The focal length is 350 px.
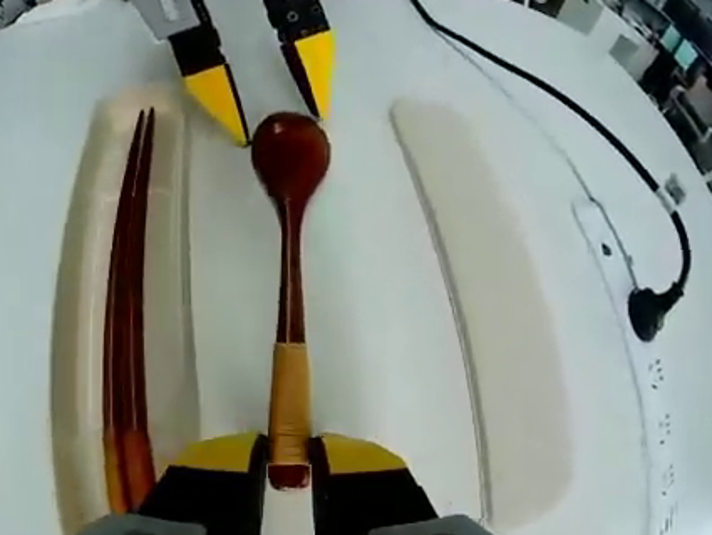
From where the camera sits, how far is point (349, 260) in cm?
15.4

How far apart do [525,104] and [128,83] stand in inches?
12.31

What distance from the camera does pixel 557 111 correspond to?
275 millimetres

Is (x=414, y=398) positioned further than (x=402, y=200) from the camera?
No

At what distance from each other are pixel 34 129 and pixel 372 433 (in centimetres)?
27.0

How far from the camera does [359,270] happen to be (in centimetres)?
15.3

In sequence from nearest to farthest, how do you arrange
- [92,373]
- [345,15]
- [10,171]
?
[92,373]
[10,171]
[345,15]

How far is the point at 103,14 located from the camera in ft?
0.74

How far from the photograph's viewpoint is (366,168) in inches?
7.09

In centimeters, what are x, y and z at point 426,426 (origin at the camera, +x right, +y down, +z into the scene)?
(3.0, 6.3, 12.9)

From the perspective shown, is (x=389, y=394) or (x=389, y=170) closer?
(x=389, y=394)

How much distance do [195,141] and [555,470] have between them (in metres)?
0.25

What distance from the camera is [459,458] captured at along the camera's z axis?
12.6 cm

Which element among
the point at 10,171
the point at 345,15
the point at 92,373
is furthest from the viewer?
the point at 345,15

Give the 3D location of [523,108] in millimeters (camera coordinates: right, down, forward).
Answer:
(149, -133, 256)

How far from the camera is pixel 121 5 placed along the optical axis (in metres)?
0.24

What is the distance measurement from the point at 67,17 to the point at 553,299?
0.52 m

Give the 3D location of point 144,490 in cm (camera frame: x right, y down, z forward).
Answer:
(-6.9, 7.8, 8.8)

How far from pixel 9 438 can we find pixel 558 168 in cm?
36.4

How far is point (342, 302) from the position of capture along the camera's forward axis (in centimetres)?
14.4

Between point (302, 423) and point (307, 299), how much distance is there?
0.05m

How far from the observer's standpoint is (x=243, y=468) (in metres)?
0.07

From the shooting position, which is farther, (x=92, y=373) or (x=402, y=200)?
(x=402, y=200)
